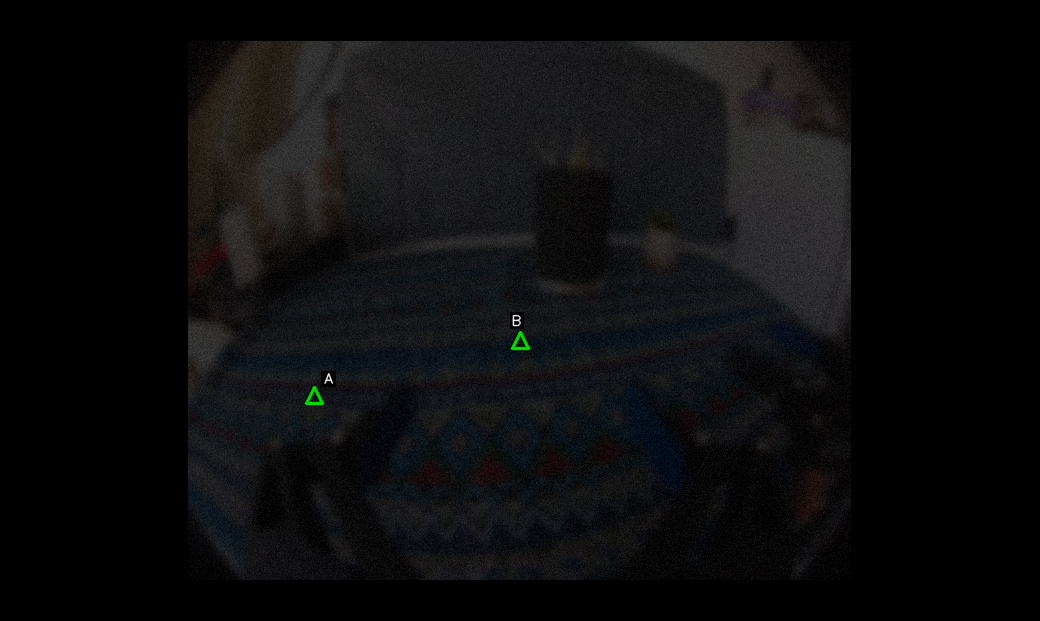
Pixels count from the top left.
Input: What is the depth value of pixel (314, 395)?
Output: 165mm or so.
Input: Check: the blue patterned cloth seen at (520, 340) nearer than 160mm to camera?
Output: no
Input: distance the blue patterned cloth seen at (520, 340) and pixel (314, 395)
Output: ~206mm
